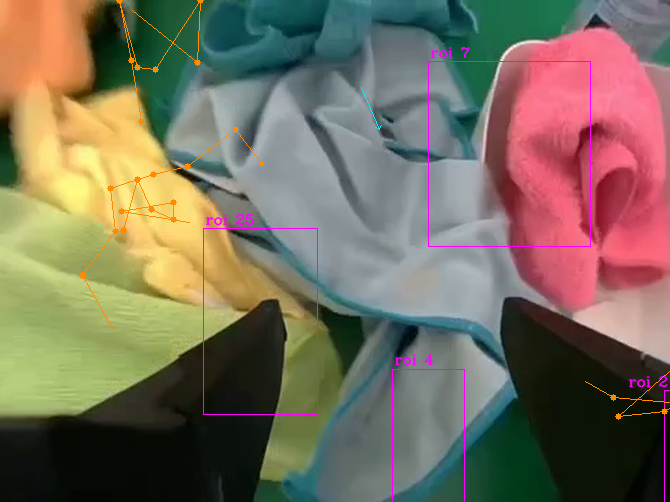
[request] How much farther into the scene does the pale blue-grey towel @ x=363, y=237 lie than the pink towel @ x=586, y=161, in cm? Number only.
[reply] 5.5
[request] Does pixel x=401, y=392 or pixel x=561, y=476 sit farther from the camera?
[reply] pixel x=401, y=392
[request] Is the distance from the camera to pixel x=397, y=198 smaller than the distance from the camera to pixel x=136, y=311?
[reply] no
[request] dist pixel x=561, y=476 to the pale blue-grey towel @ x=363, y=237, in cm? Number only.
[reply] 20.1
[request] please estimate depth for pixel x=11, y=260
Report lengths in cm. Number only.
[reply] 20.6
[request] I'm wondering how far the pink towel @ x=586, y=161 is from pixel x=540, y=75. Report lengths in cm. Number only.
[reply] 5.3
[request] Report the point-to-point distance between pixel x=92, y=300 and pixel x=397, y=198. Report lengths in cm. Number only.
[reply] 17.9
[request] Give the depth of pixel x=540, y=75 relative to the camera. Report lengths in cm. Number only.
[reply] 23.4
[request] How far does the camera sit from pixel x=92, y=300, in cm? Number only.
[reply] 20.6
